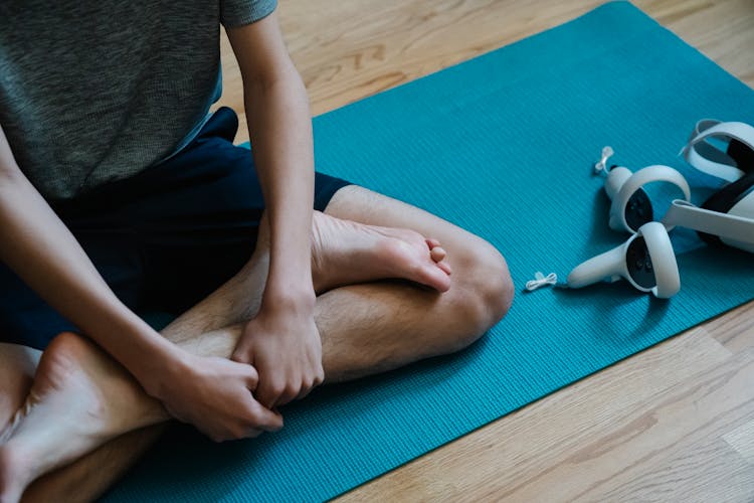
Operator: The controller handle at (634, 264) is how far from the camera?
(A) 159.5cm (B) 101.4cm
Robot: (A) 159.5cm
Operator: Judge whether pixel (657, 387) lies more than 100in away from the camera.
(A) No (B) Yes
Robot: (A) No
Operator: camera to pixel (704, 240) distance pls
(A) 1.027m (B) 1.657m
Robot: (B) 1.657m
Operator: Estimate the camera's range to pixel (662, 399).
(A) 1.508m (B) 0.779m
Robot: (A) 1.508m
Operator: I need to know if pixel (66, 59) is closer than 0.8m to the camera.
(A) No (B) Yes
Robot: (A) No
